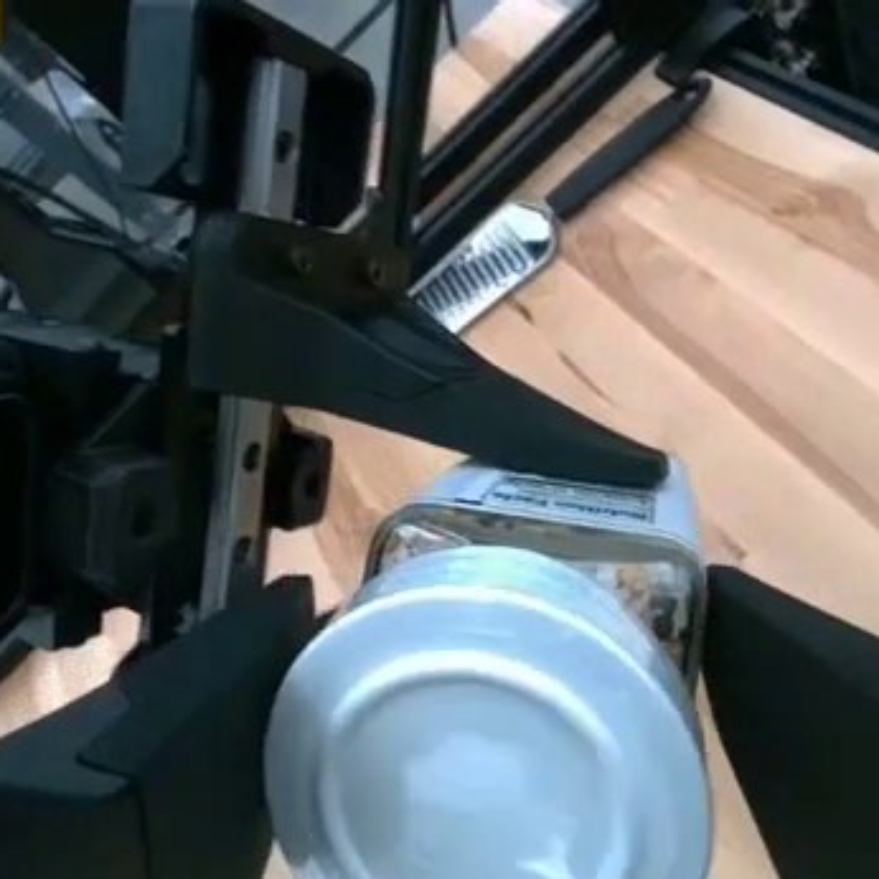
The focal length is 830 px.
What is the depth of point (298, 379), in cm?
13.8
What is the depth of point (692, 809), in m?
0.072
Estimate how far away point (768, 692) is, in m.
0.087
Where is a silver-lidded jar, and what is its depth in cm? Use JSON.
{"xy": [489, 748], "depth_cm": 7.3}
